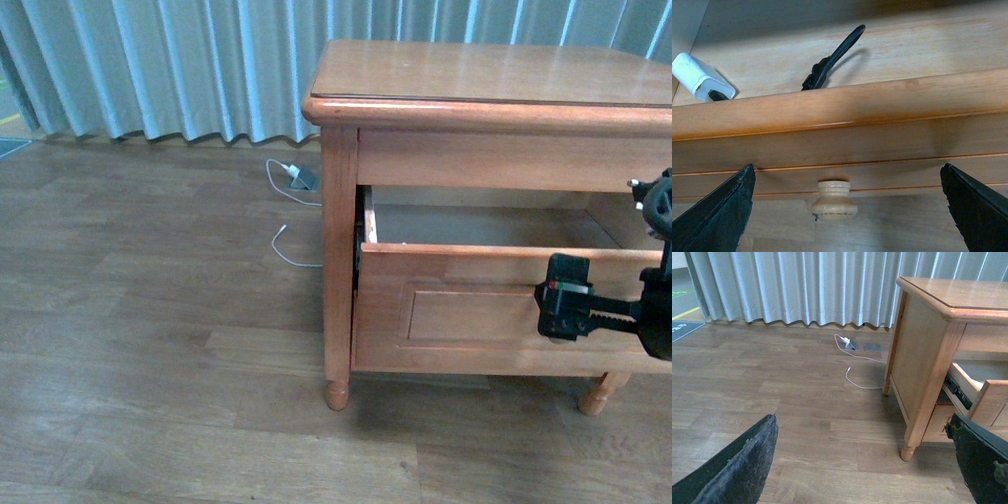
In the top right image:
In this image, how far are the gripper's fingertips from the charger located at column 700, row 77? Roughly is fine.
It's 0.16 m.

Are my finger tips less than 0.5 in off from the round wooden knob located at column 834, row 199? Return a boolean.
False

